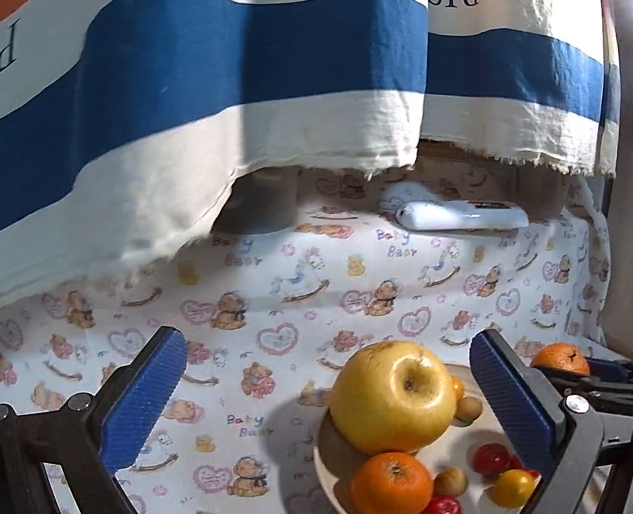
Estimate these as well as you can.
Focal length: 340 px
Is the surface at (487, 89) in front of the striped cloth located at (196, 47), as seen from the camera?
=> no
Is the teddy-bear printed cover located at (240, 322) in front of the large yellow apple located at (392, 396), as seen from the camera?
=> no
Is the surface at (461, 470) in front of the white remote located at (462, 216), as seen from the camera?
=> yes
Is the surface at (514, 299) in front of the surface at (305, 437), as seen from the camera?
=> no
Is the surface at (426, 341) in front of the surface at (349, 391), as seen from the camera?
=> no
